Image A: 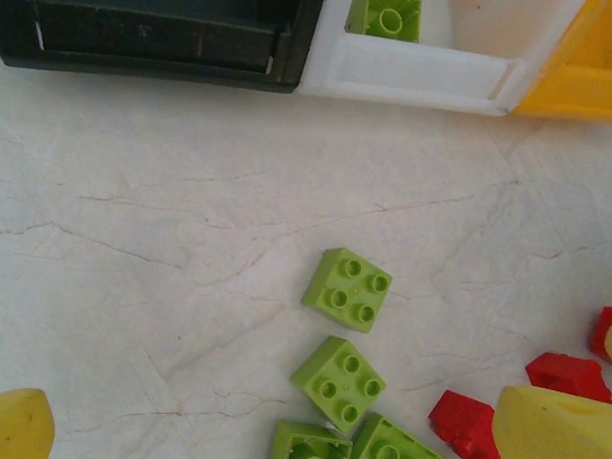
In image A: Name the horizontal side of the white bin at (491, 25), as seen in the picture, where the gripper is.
Left.
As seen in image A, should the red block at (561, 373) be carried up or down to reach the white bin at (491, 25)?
Up.
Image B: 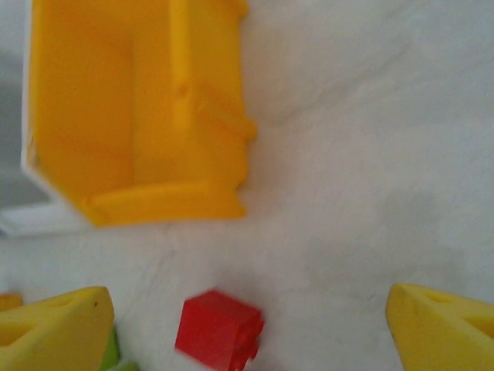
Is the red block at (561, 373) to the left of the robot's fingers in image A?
No.
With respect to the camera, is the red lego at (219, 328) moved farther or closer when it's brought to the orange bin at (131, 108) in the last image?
Farther.
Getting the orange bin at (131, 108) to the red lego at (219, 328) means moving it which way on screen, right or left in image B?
Right.
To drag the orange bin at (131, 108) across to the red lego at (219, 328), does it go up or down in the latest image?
Down.
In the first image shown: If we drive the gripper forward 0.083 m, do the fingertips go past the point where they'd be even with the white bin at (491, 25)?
No.
